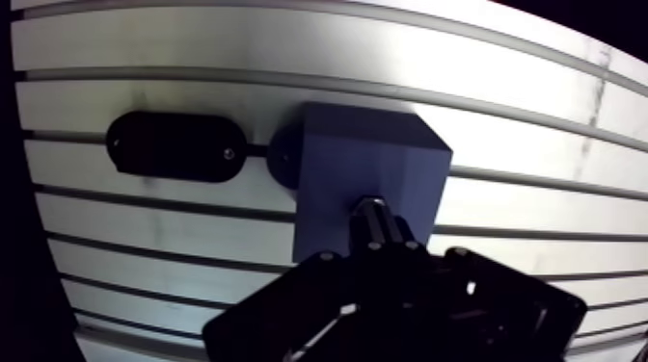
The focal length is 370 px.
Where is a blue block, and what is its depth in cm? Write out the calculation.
Position in the image: (371, 164)
Edge pixels: (299, 181), (442, 193)
Size in the image = sqrt((442 - 299)^2 + (193 - 181)^2) = 144 px
Physical size: about 7.4 cm
Depth = focal length * physical size / size in the image = 370 * 7.4 / 144 = 19.0 cm
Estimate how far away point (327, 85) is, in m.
0.234
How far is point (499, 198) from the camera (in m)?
0.263
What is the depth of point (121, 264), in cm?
29.5
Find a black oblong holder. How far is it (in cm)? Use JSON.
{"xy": [174, 145], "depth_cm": 23.3}
